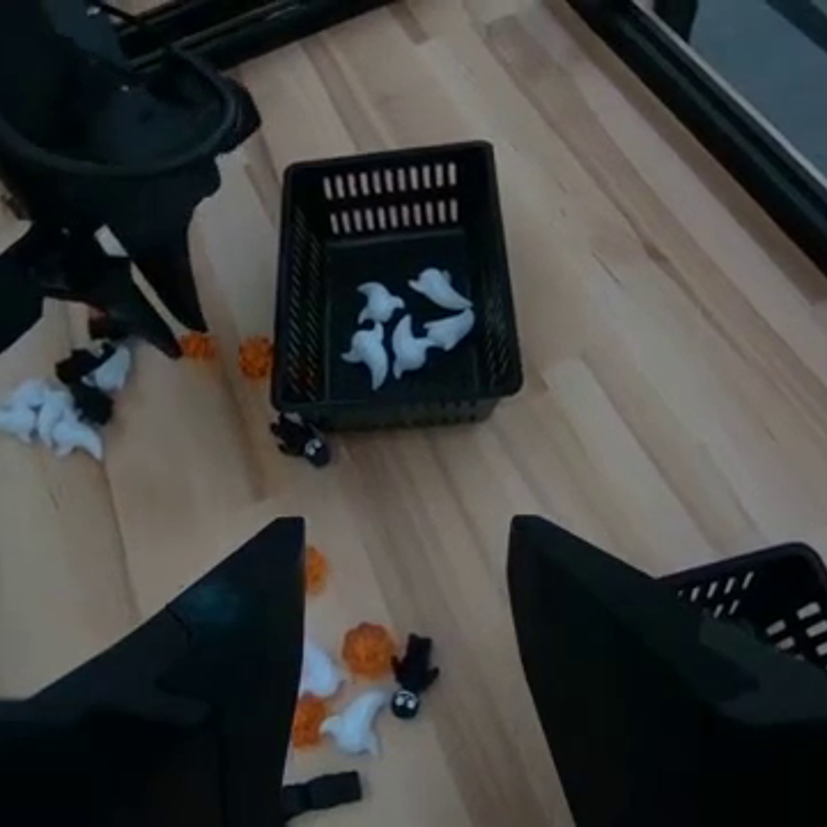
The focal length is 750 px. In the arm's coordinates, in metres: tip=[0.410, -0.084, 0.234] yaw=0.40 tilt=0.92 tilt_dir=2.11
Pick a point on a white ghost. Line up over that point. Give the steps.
White ghost: at (348, 727)
Going straight down, the gripper lands at: (468, 751)
Offset right in the image ≈ -0.049 m
Offset up in the image ≈ 0.010 m
Image right, in the arm's axes = (cos(yaw), sin(yaw)) = (cos(0.40), sin(0.40)) = (0.921, 0.389)
Image up, in the arm's axes = (-sin(yaw), cos(yaw)) = (-0.389, 0.921)
Move = offset right × image right + offset up × image up = -0.049 × (0.921, 0.389) + 0.010 × (-0.389, 0.921) = (-0.049, -0.010) m
New position = tip + move = (0.410, -0.084) + (-0.049, -0.010) = (0.361, -0.094) m
Length of the move = √((-0.049)² + (-0.010)²) = 0.050 m
Already lined up (within 0.02 m)? 0.050 ≥ 0.02, so no
